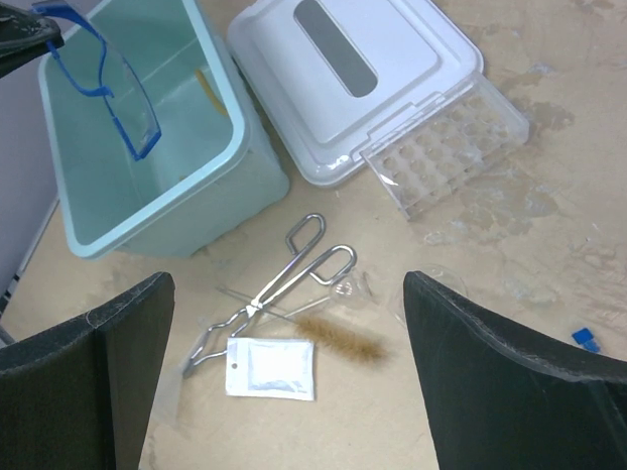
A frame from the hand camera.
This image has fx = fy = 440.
To push the teal bin at x=151, y=207 off the farther of the photo's left and right edges, which side of it do I poke, right or left?
Answer:
Left.
Scanning the image from left to right, would you reach the white lid at x=354, y=53 after or before the gripper?
Answer:
After.
